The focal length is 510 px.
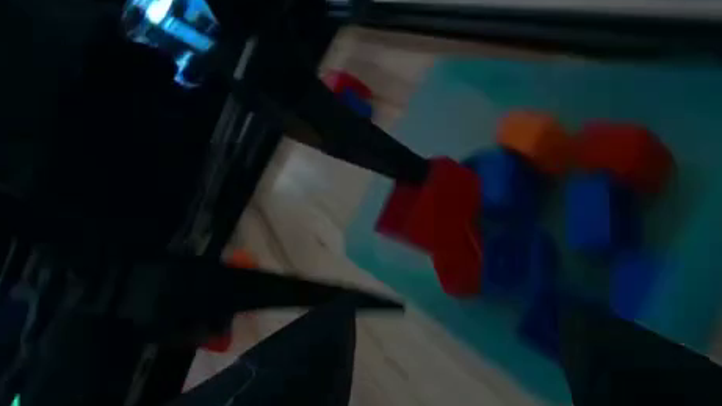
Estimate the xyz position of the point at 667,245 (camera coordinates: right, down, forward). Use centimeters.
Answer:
(13.2, 1.8, 20.5)

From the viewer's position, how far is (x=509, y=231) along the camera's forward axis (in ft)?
0.864

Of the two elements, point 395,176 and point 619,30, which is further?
point 619,30

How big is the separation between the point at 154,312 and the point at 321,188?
1.141 ft

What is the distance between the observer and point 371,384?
1.107 ft

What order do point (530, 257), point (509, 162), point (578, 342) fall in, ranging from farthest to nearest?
point (509, 162)
point (530, 257)
point (578, 342)

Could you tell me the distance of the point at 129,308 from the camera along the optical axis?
0.538ft

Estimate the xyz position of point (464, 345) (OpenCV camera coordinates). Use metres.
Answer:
(0.060, 0.082, 0.286)

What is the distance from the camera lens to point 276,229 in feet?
1.812

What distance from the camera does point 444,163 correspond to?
0.173 meters

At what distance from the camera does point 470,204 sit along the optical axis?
0.175m

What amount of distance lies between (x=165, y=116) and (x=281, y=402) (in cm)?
13.1

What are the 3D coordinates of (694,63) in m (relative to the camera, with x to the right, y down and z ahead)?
(0.156, -0.066, 0.225)

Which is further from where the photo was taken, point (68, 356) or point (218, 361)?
point (218, 361)

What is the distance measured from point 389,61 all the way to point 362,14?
0.218 ft

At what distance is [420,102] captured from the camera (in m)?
0.418

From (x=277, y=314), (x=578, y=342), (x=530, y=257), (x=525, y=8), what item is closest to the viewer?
(x=578, y=342)

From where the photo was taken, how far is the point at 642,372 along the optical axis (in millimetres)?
69

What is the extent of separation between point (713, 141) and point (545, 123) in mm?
77

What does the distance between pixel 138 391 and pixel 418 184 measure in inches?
4.61

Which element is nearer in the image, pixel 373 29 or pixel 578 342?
pixel 578 342

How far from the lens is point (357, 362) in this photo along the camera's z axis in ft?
1.174
